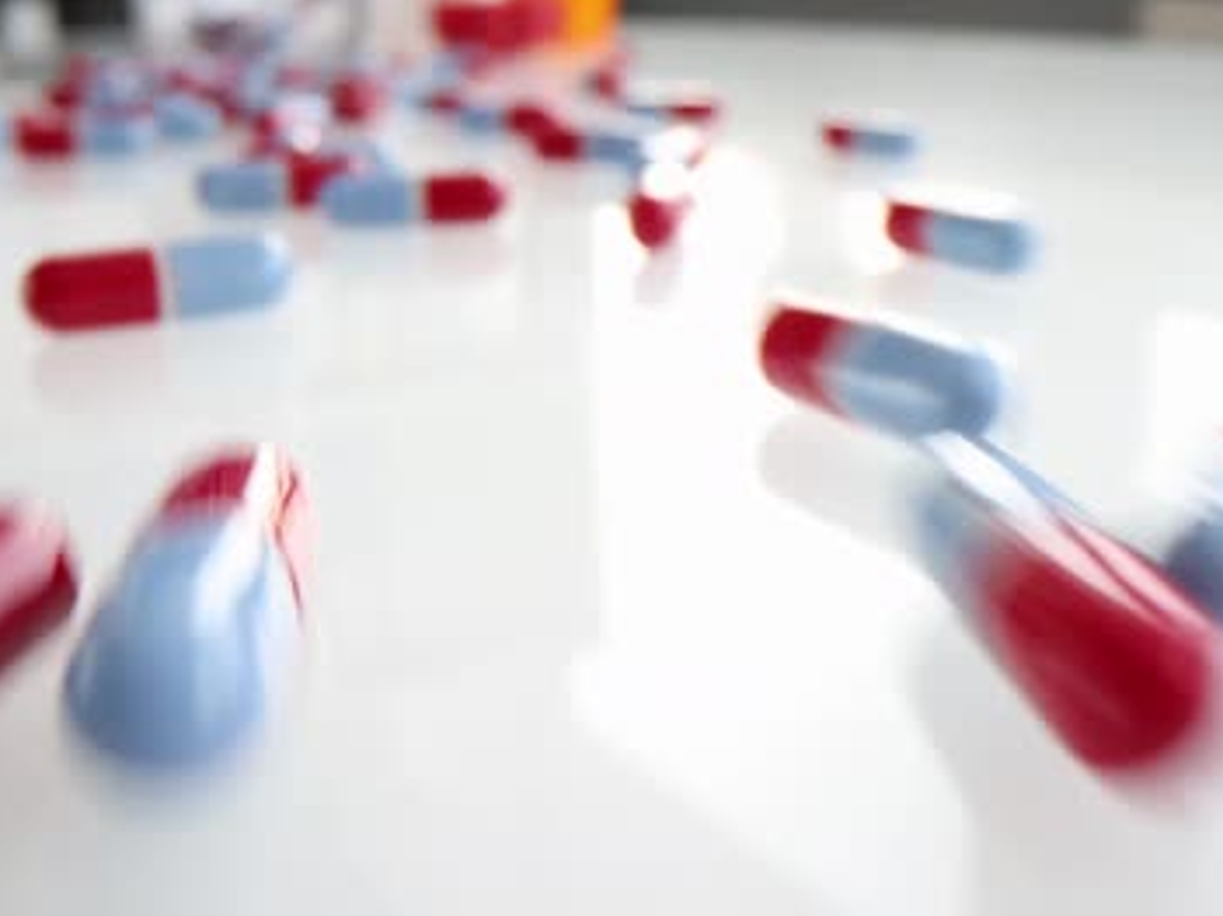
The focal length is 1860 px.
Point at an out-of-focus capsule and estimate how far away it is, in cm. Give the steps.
Location: (1071, 614)
Edge pixels: (928, 444), (1189, 740)
Apparent span = √((1189 - 928)² + (740 - 444)²) = 395 px
True span ≈ 1.6 cm
Depth = focal length · true span / apparent span = 1860 · 1.6 / 395 = 7.5 cm
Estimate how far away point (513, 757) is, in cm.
8.0
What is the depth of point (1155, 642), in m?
0.072
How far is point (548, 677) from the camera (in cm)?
8.7
